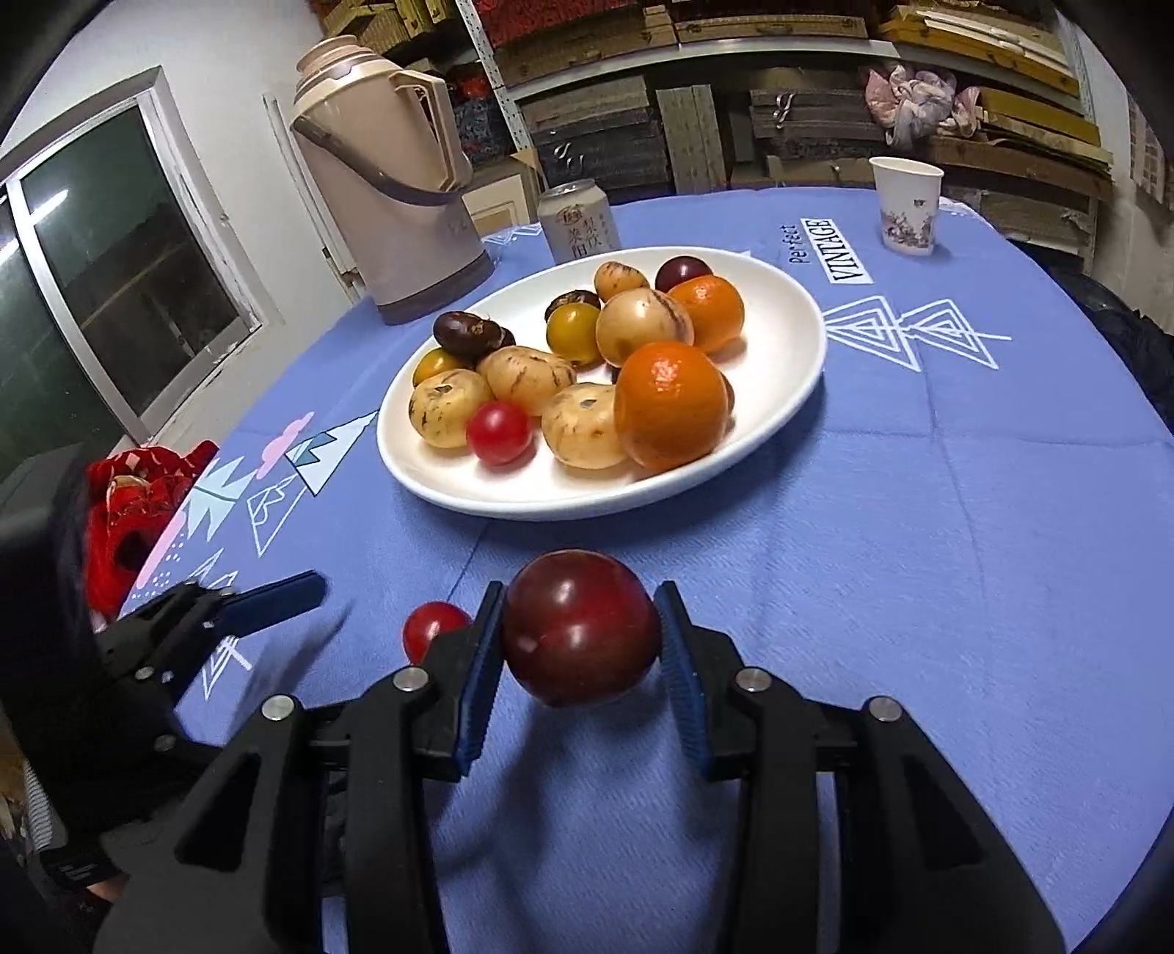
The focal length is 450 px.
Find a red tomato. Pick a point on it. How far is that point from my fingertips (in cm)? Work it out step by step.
Where the fingertips would meet: pixel (583, 607), depth ≈ 12.9 cm
Red tomato: pixel (500, 434), depth ≈ 21.2 cm
Forward = object depth - fingertip depth = 21.2 - 12.9 = 8.3 cm
Right of the fingertips ≈ -3.9 cm
Down from the fingertips ≈ -6.0 cm
Distance = √(forward² + right² + down²) = √(8.3² + (-3.9)² + (-6.0)²) = 11.0 cm
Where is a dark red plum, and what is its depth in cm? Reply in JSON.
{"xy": [580, 628], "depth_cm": 9.5}
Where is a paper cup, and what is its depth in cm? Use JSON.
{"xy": [907, 206], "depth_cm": 25.4}
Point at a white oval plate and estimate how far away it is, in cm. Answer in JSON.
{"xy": [800, 353], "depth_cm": 19.6}
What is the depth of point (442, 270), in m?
0.455
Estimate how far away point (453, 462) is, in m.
0.236
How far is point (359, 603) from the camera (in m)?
0.203
